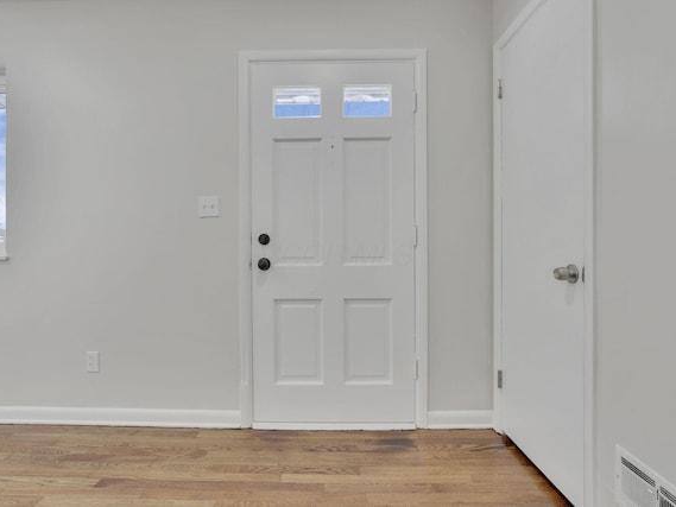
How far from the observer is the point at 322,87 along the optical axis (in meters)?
2.07

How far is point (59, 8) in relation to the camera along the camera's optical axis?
212 centimetres

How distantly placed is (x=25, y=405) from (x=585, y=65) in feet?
10.2

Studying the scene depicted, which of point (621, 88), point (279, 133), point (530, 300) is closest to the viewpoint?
point (621, 88)

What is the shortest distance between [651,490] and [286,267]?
1638 millimetres

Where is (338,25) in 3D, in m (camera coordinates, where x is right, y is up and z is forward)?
(0.00, 1.23, 2.08)

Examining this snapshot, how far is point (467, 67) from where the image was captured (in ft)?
6.82

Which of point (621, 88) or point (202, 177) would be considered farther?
point (202, 177)

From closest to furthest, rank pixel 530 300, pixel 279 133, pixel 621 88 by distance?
pixel 621 88 < pixel 530 300 < pixel 279 133

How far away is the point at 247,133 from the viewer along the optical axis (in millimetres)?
2080

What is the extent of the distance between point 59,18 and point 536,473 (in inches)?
130

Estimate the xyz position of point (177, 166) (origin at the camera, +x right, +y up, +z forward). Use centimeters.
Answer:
(-88, 47, 211)

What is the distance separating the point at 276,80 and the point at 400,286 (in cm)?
130

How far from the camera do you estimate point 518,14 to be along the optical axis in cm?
179

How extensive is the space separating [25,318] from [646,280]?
2846 millimetres

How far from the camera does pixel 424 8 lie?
2.07 metres

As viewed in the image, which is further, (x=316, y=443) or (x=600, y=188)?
(x=316, y=443)

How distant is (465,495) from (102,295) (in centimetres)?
204

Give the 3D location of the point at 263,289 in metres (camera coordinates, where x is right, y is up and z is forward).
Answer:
(-0.41, -0.19, 2.09)

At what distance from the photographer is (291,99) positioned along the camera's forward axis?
6.86 ft

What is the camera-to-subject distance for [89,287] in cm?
214

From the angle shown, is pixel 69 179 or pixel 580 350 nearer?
pixel 580 350

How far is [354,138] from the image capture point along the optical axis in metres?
2.06
